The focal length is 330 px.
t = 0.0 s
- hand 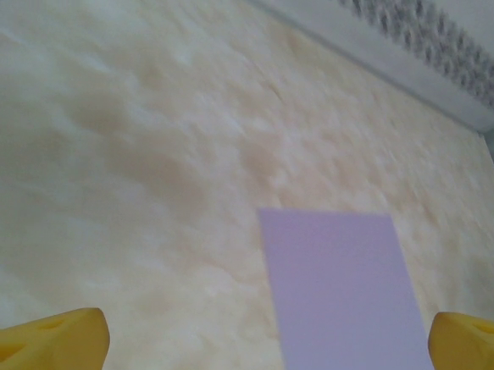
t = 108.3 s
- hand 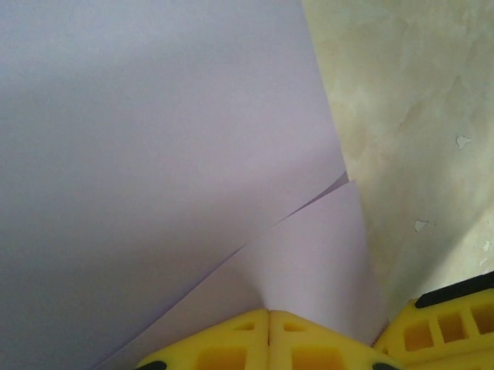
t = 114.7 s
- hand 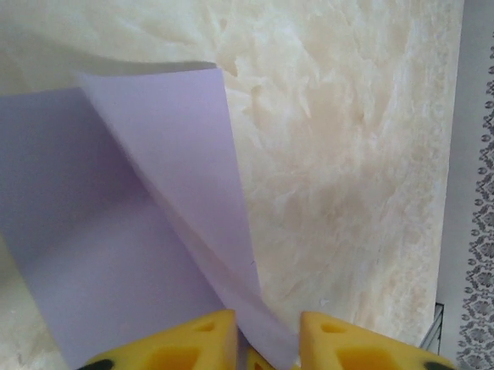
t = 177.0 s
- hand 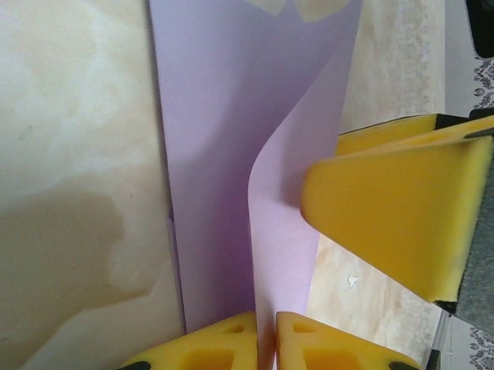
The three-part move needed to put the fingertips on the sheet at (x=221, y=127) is 13 mm to the left, 51 mm up and 23 mm forward.
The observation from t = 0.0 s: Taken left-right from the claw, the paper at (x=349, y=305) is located 73 mm to the right.
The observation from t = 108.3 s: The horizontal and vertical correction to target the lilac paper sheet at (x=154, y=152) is 25 mm to the left and 50 mm up.
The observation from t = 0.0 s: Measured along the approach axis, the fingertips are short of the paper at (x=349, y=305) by 164 mm.
